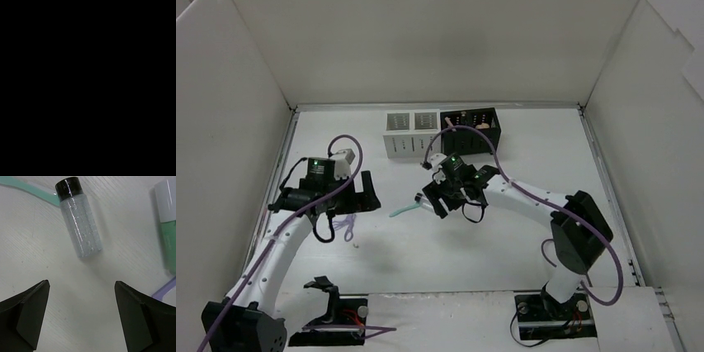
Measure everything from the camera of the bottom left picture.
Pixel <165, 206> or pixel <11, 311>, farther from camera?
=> pixel <165, 206>
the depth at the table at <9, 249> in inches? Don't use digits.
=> eight inches
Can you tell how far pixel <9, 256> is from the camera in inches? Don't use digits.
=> eight inches
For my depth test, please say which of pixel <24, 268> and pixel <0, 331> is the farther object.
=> pixel <24, 268>
